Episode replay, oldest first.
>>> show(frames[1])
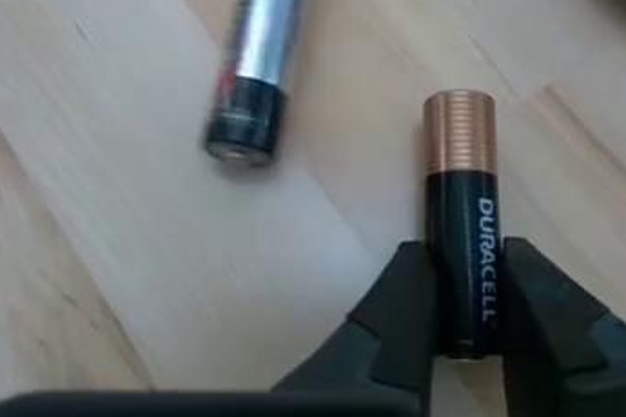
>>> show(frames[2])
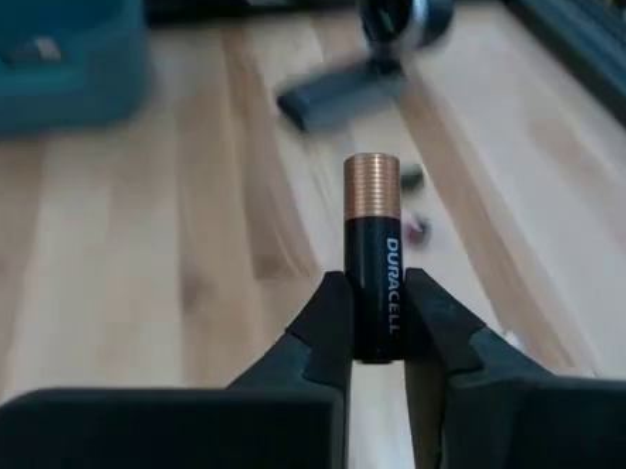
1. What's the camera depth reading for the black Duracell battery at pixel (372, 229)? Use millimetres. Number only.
103
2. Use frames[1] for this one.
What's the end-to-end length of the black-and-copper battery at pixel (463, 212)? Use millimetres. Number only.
48
